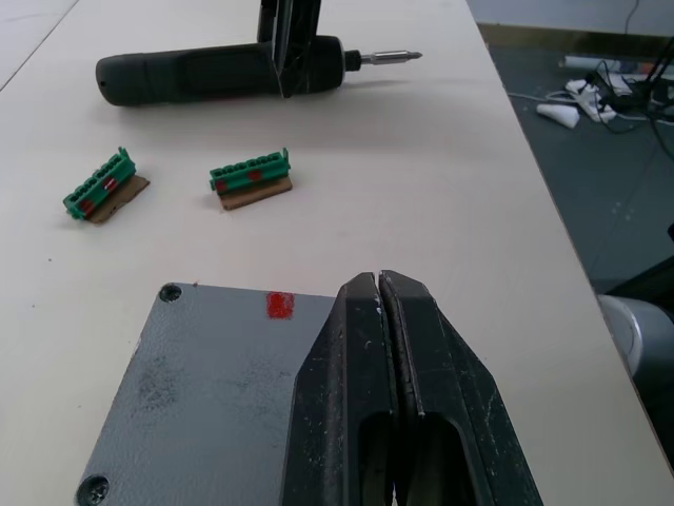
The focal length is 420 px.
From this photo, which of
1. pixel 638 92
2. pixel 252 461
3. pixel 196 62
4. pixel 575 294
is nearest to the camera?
pixel 252 461

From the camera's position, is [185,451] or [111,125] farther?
[111,125]

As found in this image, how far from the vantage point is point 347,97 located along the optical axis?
0.288 metres

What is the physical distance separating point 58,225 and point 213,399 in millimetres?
162

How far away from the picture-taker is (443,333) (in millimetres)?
68

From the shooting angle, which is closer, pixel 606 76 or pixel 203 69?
pixel 203 69

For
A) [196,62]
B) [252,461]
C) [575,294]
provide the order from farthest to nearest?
[196,62] → [575,294] → [252,461]

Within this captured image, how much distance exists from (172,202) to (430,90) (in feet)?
0.651

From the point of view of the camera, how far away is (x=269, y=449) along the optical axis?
4.19 inches

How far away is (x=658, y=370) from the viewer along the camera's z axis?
1.020 feet

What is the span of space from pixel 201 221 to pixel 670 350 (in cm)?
34.7

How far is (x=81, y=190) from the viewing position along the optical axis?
0.705 ft

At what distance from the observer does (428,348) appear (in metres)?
0.065

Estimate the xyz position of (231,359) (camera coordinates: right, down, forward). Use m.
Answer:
(-0.031, 0.032, 0.121)

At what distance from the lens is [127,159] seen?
0.231m

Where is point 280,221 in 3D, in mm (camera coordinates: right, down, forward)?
(-30, -16, 222)

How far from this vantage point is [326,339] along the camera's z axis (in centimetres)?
7.0

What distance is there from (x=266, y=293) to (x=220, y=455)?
49 millimetres

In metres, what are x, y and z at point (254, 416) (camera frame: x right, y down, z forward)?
(-0.022, 0.045, 0.111)

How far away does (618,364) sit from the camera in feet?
0.582

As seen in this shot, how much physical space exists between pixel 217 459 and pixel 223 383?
0.020 metres

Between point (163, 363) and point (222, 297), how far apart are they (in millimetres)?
26

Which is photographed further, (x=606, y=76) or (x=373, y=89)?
(x=606, y=76)
